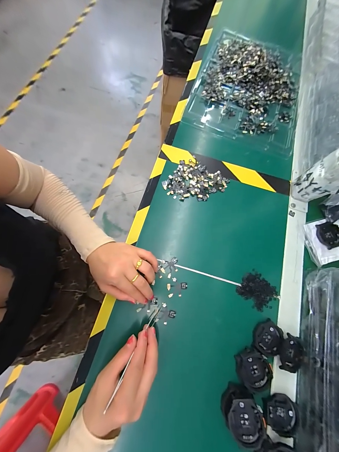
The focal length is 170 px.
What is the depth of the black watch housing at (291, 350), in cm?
27.4
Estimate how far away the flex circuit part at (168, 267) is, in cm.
30.7
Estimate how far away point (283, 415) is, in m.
0.250
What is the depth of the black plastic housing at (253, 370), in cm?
26.6
